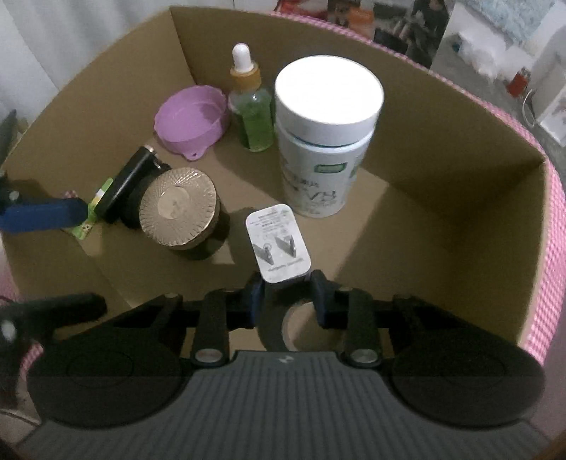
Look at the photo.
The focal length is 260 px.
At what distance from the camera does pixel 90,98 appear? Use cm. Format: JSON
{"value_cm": 15.0}

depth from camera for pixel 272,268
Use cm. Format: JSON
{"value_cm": 13.9}

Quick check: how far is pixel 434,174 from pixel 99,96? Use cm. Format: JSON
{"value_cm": 27.0}

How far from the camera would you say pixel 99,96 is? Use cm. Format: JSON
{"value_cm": 15.7}

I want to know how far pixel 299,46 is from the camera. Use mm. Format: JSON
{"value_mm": 143}

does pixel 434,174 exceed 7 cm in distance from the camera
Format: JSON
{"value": true}

